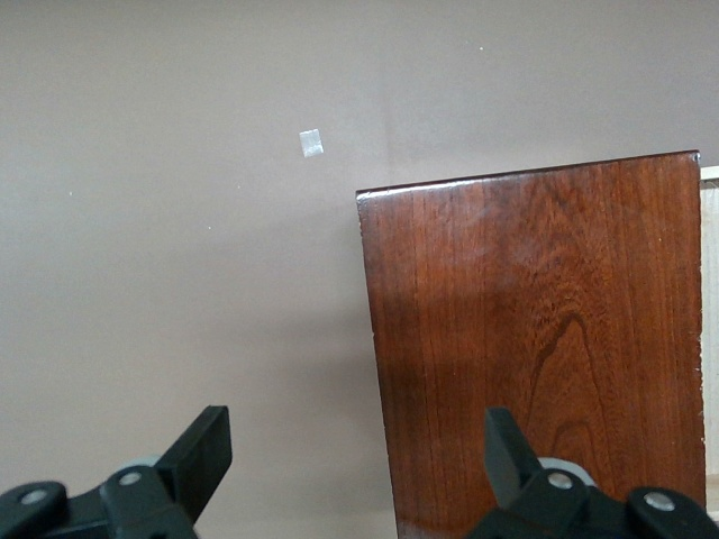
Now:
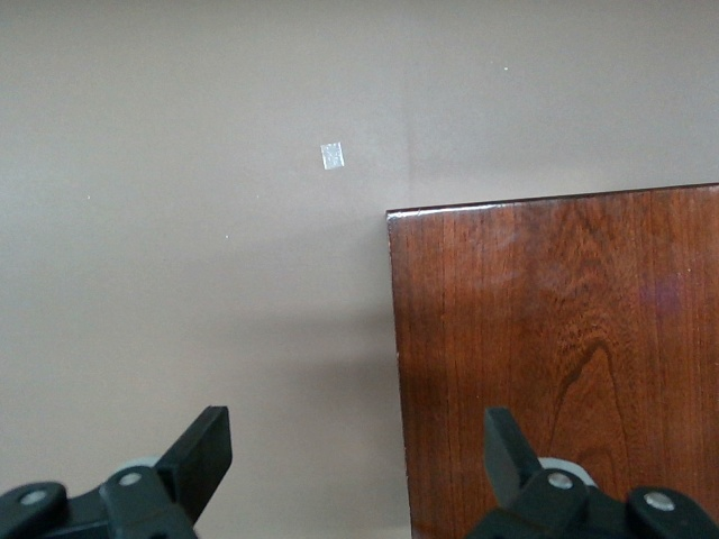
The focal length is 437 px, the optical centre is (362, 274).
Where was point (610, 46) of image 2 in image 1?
[586, 21]
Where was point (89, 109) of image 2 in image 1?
[67, 105]
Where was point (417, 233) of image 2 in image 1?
[387, 212]
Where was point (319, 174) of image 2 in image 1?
[299, 162]
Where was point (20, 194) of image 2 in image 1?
[3, 193]
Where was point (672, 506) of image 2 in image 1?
on the gripper
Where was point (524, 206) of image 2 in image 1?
[492, 181]
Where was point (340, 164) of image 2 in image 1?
[320, 151]
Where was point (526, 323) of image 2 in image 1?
[499, 299]
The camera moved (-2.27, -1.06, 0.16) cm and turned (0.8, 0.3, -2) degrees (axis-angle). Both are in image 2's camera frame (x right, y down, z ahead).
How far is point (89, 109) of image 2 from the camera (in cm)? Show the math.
Same point in image 1: (67, 105)
Lens distortion: small
Corrected for the turn = (67, 105) rotated by (-0.8, -0.3, 2) degrees = (71, 101)
Shift in x = 71 - 89 = -18 px
Pixels from centre = 71 - 362 = -291 px
Depth = (focal length · move right - pixels from centre · move ahead) / shift = (437 · (-2.27) - (-291) · 0.16) / (-18) = (-991.99 - (-46.56)) / (-18) = -945.43 / (-18) = 52.5 cm
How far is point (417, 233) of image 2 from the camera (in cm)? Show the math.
Same point in image 1: (387, 212)
Lens distortion: small
Corrected for the turn = (387, 212) rotated by (-0.8, -0.3, 2) degrees = (387, 219)
Shift in x = 387 - 417 = -30 px
Pixels from centre = 387 - 362 = 25 px
Depth = (focal length · move right - pixels from centre · move ahead) / shift = (437 · (-2.27) - 25 · 0.16) / (-30) = (-991.99 - 4) / (-30) = -995.99 / (-30) = 33.2 cm
